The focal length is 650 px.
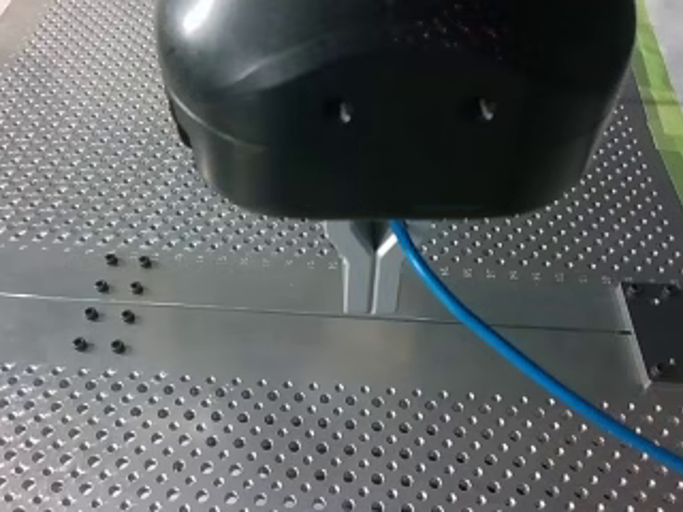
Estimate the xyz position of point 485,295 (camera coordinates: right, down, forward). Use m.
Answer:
(0.124, 0.034, 0.562)

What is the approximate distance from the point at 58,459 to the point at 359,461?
21.3 cm

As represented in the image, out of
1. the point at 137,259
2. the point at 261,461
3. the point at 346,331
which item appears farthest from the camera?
the point at 137,259

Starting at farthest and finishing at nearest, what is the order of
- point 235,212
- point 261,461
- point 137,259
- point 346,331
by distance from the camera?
point 235,212
point 137,259
point 346,331
point 261,461

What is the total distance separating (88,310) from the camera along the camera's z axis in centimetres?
53.2

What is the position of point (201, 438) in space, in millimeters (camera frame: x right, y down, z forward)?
(-101, 132, 463)

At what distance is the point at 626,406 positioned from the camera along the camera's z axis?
0.496m

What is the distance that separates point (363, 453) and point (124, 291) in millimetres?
246

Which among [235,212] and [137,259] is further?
[235,212]

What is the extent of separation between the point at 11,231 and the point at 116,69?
26.9 cm

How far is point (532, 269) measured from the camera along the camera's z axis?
58.2 centimetres

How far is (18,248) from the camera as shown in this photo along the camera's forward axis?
0.576 meters

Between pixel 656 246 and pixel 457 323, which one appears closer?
pixel 457 323

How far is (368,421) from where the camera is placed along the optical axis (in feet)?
1.569

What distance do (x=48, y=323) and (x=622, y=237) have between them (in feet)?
1.683

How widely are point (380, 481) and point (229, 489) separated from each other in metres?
0.106

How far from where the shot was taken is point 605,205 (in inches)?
25.19

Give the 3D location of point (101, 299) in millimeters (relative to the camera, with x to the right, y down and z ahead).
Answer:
(-203, 37, 542)

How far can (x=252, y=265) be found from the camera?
57.4 cm

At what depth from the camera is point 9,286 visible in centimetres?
54.7

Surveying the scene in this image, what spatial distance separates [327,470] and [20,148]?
1.539 ft

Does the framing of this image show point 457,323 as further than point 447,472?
Yes

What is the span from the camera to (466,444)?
1.542ft
